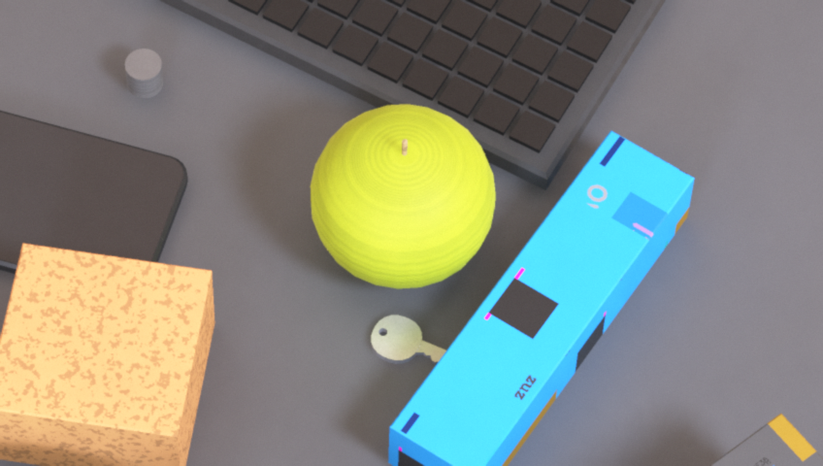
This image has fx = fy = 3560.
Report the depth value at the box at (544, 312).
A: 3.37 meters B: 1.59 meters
B
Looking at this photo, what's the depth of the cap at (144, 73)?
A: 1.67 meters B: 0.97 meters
A
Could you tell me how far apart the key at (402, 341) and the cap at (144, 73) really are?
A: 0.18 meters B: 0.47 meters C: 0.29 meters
A
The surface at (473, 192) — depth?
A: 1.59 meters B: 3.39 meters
A
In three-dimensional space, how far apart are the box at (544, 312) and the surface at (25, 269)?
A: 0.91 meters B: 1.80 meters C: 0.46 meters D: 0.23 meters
D
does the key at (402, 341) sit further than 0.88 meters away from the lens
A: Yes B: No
A
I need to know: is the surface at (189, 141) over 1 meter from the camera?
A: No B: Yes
B
